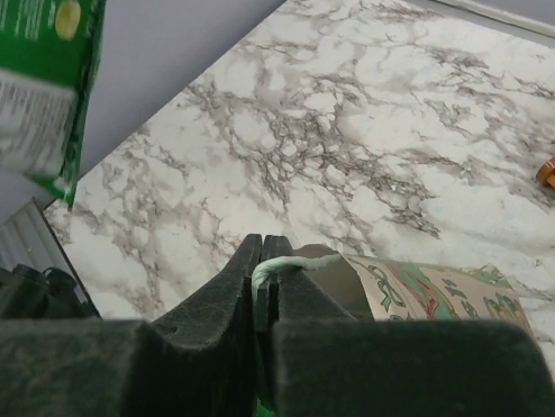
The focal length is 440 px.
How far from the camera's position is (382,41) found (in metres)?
0.712

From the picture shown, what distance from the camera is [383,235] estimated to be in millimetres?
539

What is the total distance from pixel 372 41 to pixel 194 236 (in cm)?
42.9

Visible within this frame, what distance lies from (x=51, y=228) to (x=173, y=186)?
0.237m

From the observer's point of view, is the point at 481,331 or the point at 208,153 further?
the point at 208,153

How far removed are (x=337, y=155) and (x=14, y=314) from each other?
0.450 m

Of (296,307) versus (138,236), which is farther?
(138,236)

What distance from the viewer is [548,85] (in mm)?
563

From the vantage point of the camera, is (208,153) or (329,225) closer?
(329,225)

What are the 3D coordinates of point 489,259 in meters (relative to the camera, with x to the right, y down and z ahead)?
(0.232, 0.055, 0.480)

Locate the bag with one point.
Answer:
[440, 292]

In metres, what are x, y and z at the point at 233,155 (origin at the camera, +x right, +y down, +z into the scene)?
(-0.070, -0.083, 0.694)

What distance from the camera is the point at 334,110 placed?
669 mm

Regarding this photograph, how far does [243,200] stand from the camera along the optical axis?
64.2cm

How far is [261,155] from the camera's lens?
674 mm

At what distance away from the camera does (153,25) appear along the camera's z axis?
760 millimetres

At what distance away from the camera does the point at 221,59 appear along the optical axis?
83.6 cm

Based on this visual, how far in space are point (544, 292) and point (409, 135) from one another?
257mm
